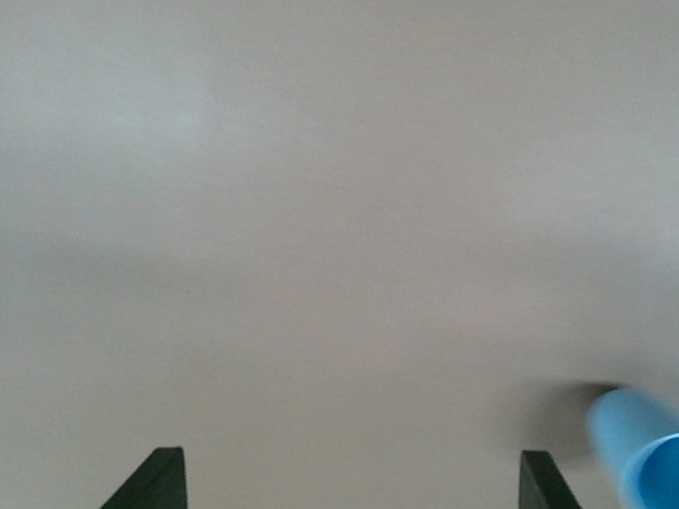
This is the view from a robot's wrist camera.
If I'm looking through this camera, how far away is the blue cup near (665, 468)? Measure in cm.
It's roughly 40.0 cm from the lens.
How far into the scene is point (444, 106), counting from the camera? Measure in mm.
The camera is 452 mm from point (444, 106).
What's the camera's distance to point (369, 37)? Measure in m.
It's 0.451 m away.
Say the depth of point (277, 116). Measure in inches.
The depth is 18.3 in.
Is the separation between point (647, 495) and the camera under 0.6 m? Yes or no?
yes
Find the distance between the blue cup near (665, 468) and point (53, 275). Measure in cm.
That's roughly 51.5 cm.
